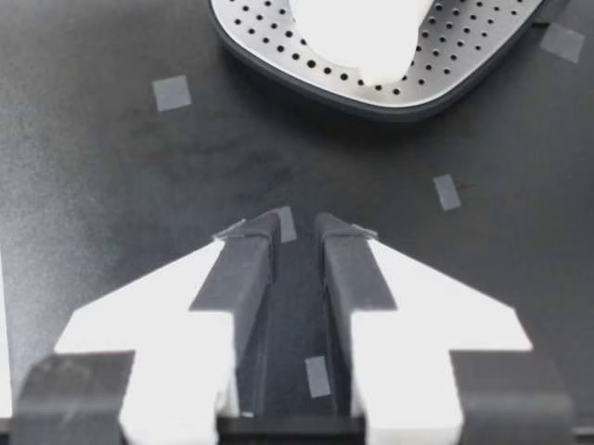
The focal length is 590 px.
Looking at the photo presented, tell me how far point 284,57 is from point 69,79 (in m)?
0.128

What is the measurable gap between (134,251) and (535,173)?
219mm

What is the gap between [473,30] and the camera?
1.001 ft

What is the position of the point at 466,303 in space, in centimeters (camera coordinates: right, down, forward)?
(2.1, 0.9, 7.3)

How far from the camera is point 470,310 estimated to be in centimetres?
7.1

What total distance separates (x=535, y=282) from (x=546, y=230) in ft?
0.095

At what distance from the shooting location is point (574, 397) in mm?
292

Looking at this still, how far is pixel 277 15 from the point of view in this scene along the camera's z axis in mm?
307

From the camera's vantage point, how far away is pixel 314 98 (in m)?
0.308

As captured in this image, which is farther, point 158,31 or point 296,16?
point 158,31

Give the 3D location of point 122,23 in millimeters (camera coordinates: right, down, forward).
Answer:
(-100, -121, 344)

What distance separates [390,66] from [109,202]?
16.4cm

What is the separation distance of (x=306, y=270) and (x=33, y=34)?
21.0 cm

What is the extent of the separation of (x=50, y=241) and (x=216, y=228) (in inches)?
3.46

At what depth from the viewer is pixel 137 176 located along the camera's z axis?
321 millimetres

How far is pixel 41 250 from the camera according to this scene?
0.311m

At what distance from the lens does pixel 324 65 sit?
0.300m

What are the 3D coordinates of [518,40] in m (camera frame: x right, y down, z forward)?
(0.129, -0.110, 0.340)

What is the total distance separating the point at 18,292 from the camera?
1.001 feet
